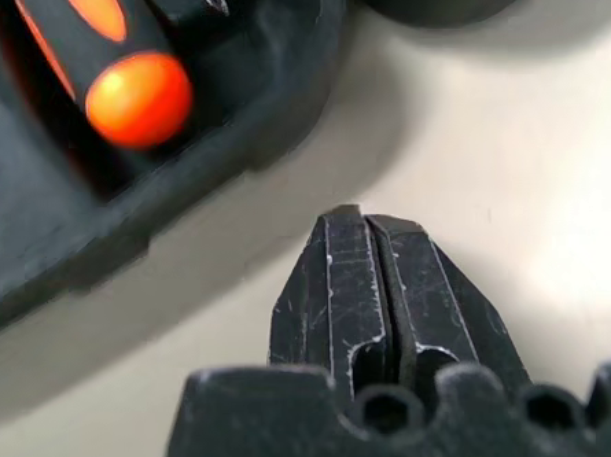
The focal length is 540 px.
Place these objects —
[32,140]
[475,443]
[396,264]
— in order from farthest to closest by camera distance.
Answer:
[32,140] → [396,264] → [475,443]

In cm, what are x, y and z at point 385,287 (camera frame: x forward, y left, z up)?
(7.8, -1.1, -0.8)

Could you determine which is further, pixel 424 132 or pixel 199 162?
pixel 424 132

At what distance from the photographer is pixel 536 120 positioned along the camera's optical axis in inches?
4.77

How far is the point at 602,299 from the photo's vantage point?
0.355ft

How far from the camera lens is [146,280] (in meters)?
0.119

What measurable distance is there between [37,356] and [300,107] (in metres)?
0.075

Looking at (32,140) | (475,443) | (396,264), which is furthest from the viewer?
(32,140)

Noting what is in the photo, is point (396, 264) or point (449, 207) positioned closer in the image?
point (396, 264)

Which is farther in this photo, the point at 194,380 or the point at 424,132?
the point at 424,132

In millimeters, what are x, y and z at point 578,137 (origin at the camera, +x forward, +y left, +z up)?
(119, -61, 20)

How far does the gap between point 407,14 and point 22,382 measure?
11.6cm

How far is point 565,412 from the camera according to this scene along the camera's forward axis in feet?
0.201

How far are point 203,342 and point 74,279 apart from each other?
0.028 metres

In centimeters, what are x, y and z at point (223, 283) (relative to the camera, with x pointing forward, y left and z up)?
(11.7, 1.7, -1.2)

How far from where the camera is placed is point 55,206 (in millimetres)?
101

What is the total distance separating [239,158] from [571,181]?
0.236ft

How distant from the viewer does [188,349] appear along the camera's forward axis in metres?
0.113

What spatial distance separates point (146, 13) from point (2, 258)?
0.058 m

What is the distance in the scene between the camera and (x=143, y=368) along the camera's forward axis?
11.3cm

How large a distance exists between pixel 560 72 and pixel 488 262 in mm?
50

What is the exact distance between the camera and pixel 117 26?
0.111 metres

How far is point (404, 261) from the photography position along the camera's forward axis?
3.17 inches
